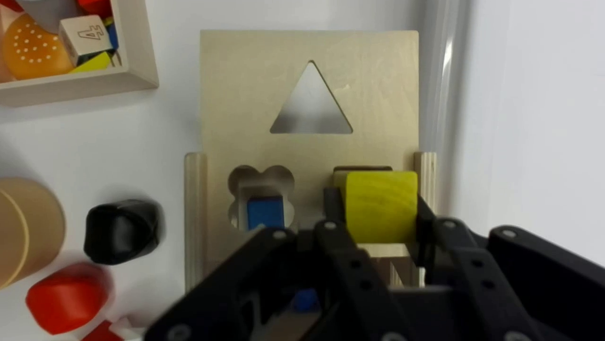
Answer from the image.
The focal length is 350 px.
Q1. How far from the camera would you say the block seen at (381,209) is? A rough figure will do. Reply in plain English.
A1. I'd say 14 centimetres.

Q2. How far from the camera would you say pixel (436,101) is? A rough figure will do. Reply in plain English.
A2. I'd say 23 centimetres.

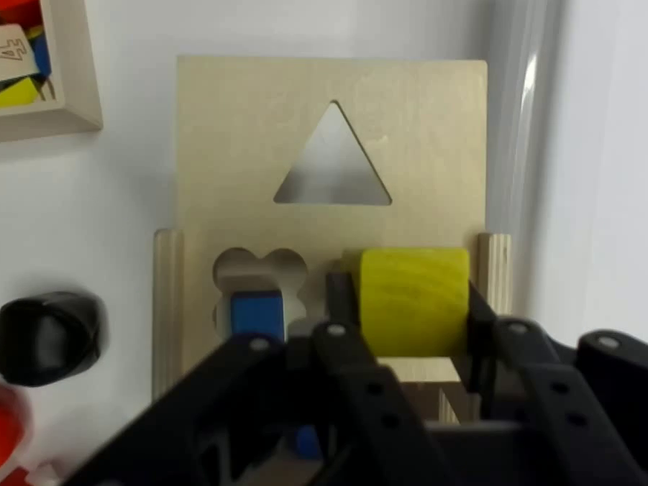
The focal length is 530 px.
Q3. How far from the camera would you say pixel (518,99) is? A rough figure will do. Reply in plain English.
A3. I'd say 25 centimetres.

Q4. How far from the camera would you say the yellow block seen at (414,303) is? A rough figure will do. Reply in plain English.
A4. I'd say 15 centimetres.

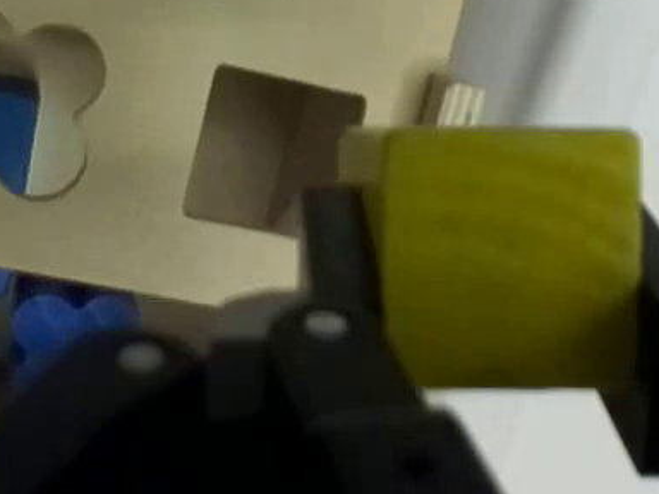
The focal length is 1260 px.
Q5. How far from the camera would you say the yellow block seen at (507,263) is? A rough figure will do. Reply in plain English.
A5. I'd say 15 centimetres.

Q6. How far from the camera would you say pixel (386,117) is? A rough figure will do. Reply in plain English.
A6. I'd say 28 centimetres.

